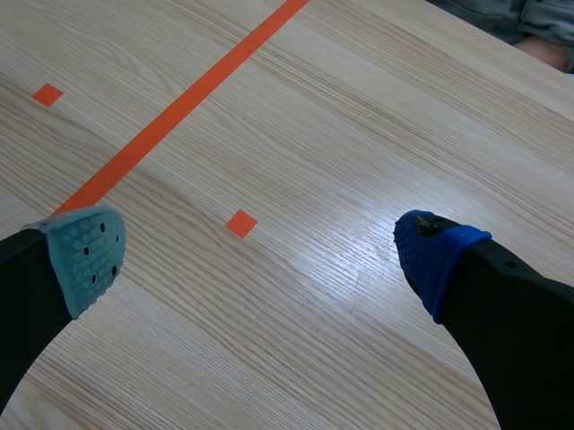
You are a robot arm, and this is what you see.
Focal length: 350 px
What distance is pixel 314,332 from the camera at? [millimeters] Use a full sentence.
Relative to the camera, pixel 314,332 sits at a depth of 276 mm.
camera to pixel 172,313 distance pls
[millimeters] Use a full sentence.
The depth of pixel 172,313 is 266 mm.
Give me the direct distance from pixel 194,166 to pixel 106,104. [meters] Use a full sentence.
distance from pixel 194,166 to pixel 106,104 is roughly 0.108 m
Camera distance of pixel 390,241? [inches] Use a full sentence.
The camera is separated from pixel 390,241 by 12.5 in.
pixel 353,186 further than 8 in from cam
Yes
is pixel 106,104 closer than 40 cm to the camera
Yes
